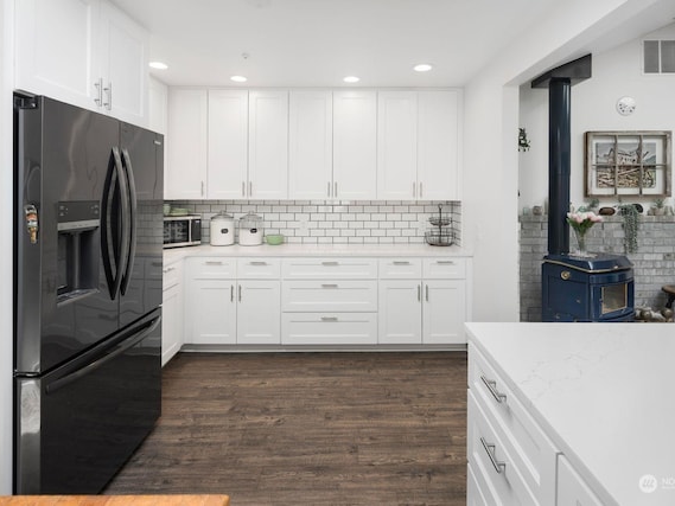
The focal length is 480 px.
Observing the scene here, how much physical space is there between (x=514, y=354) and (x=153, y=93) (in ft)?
12.7

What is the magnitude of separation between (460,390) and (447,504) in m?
1.37

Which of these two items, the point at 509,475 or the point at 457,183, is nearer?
the point at 509,475

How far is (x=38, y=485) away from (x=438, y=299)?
321cm

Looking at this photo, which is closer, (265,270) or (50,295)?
(50,295)

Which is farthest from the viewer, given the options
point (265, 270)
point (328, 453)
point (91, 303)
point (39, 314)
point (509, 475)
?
point (265, 270)

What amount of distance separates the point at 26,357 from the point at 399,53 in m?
3.01

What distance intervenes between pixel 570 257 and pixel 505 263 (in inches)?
19.1

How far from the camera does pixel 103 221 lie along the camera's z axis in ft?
6.89

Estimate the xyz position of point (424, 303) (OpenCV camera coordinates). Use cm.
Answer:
(77, 45, 424)

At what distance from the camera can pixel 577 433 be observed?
869mm

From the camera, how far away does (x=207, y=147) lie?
14.8 ft

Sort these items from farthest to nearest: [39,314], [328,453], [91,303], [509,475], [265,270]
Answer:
1. [265,270]
2. [328,453]
3. [91,303]
4. [39,314]
5. [509,475]

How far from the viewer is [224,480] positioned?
2.28 meters

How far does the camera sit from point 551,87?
3.76 meters

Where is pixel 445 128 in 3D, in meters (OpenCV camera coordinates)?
(1.02, -1.17, 4.47)

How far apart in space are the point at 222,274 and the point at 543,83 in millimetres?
3135

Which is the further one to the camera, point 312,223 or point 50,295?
point 312,223

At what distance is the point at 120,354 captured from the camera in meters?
2.28

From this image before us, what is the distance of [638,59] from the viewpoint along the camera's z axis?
452 centimetres

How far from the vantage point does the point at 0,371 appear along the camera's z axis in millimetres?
1667

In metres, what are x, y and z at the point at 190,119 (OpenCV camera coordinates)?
(-1.36, -1.25, 4.50)

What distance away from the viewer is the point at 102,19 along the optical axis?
97.4 inches
